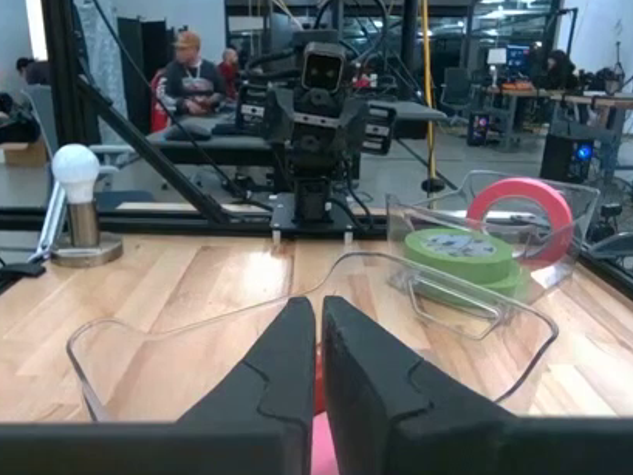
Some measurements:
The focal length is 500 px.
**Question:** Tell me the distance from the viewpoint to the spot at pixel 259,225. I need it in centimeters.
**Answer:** 77.0 centimeters.

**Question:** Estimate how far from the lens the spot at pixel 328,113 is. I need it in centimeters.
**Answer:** 59.2 centimeters.

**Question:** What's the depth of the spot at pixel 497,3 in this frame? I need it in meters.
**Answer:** 5.376 meters.

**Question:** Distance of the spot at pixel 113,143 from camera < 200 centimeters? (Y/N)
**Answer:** Y.

